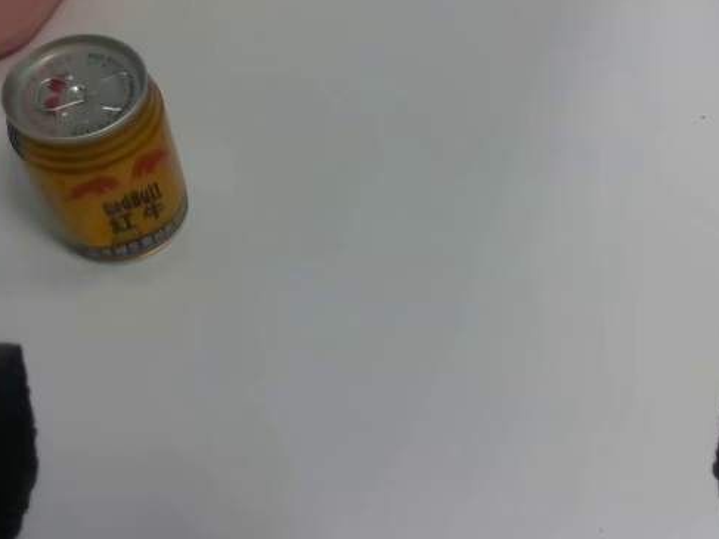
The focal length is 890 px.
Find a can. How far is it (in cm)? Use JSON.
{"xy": [99, 146], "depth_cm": 36.8}
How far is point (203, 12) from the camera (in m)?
0.53
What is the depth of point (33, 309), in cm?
41.4
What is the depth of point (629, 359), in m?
0.40
